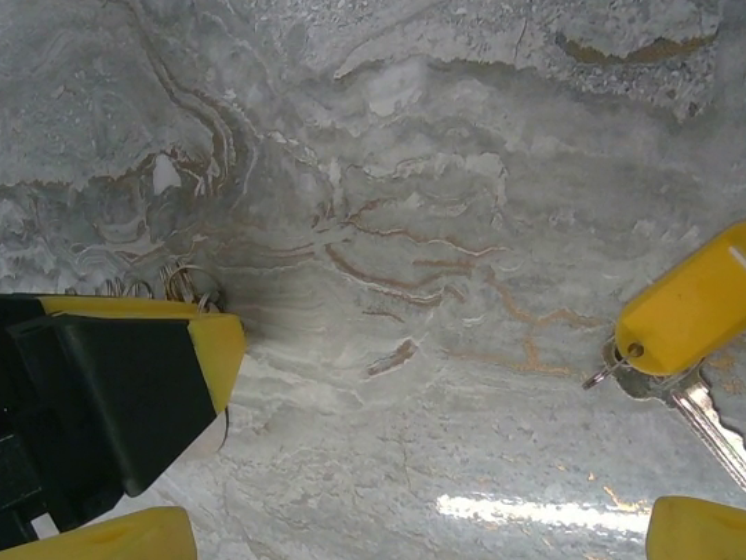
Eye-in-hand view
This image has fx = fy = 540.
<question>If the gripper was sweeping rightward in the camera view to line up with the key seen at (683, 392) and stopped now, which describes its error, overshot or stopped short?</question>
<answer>Stopped short</answer>
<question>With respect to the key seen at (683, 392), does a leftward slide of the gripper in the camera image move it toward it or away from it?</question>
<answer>Away from it</answer>
